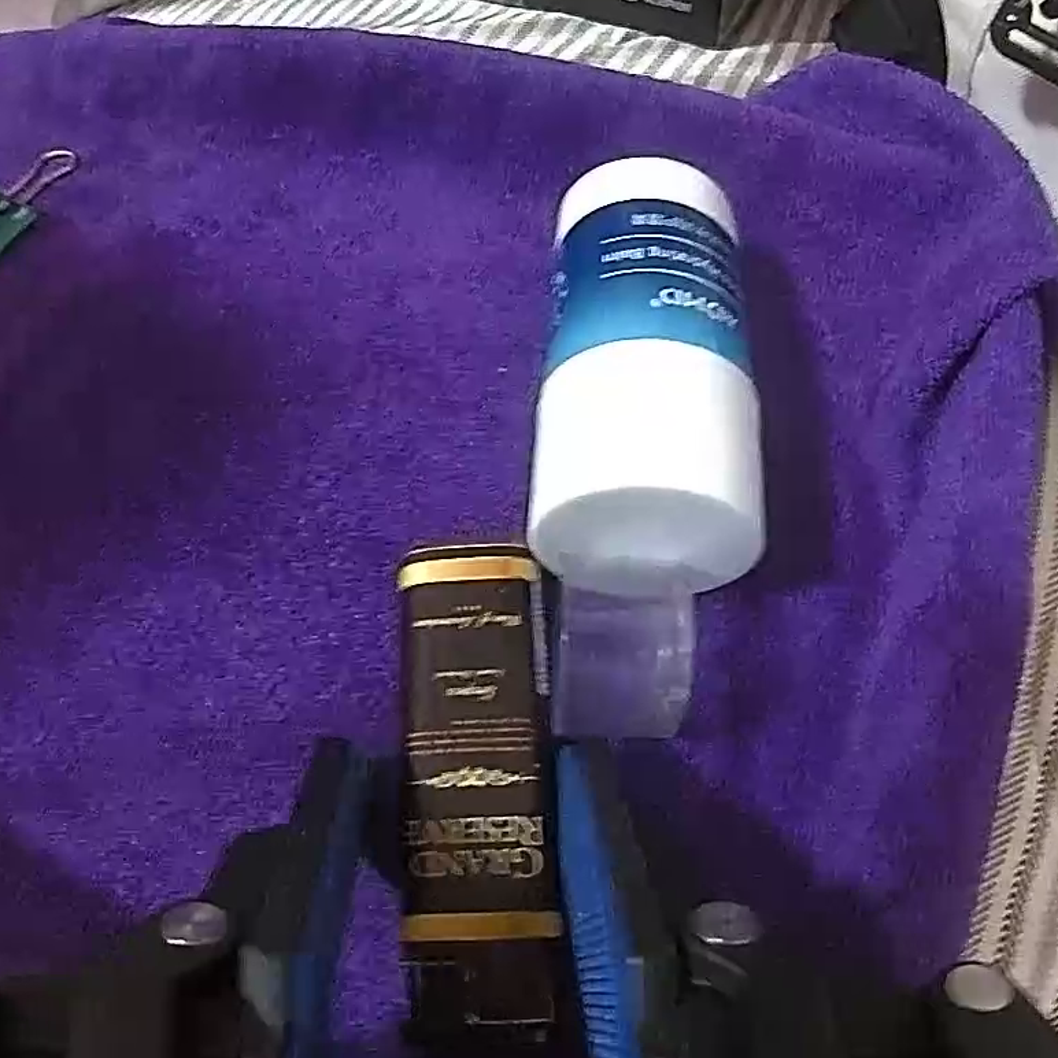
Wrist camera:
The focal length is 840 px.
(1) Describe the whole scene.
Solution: A gripper with blue pads is around a dark brown and gold package on a fuzzy purple cloth. Beyond it are a clear plastic item and a larger container in white and blue. Part of a green clip shows at the left edge, and striped fabric is visible at the top.
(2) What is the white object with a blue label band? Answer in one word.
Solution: Bottle
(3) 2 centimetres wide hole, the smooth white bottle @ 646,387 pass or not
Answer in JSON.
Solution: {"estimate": false}
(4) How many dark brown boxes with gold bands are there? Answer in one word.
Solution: One
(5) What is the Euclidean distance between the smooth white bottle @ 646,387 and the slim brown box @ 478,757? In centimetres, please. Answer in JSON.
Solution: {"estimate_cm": 5.9}
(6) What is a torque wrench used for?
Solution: Tightening bolts to a set torque
